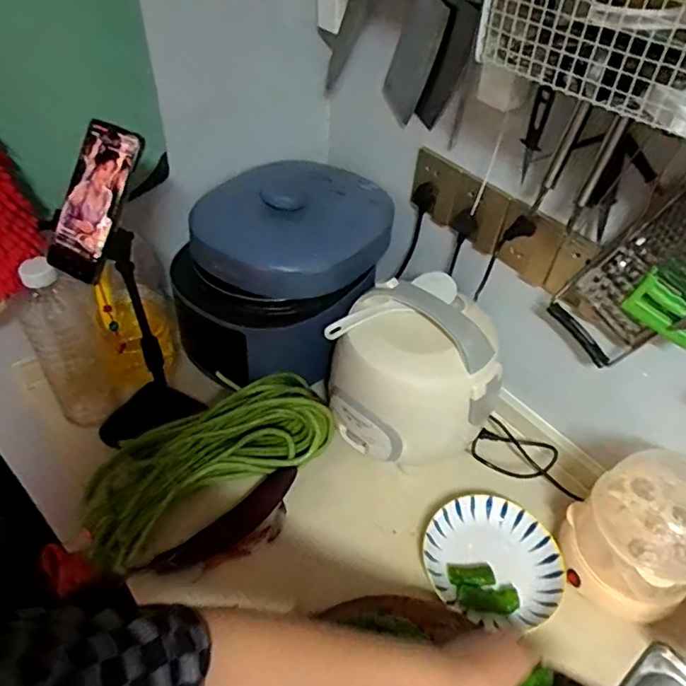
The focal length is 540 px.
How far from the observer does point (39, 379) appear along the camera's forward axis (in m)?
0.87

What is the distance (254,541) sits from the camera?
707mm

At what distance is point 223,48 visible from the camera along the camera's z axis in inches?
35.96

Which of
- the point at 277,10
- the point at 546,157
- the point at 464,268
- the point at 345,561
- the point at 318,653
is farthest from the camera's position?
the point at 277,10

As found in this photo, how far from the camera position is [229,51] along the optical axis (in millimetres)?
929

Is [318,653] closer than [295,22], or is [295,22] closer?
[318,653]

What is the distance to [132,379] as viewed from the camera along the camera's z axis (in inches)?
32.99

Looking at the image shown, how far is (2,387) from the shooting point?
2.783 feet

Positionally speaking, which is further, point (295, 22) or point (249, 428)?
point (295, 22)

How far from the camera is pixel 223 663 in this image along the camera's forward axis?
37.9 centimetres

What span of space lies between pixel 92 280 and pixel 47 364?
0.30 m

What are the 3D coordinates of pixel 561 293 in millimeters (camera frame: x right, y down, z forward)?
(283, -63, 704)

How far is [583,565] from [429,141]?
0.60 m

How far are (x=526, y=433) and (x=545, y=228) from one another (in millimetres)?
322

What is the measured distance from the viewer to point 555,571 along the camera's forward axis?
682mm

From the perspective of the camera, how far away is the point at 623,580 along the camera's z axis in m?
0.64

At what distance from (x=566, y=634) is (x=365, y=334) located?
0.43 metres

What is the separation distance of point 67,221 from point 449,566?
605mm

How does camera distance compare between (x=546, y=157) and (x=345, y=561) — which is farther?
(x=345, y=561)

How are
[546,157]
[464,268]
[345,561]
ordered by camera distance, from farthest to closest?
[464,268] > [345,561] > [546,157]

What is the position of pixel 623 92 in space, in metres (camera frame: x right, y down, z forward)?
(0.213, -0.190, 0.413)

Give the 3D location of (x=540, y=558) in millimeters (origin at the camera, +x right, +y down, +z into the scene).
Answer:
(256, 279, 706)

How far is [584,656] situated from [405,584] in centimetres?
21.7
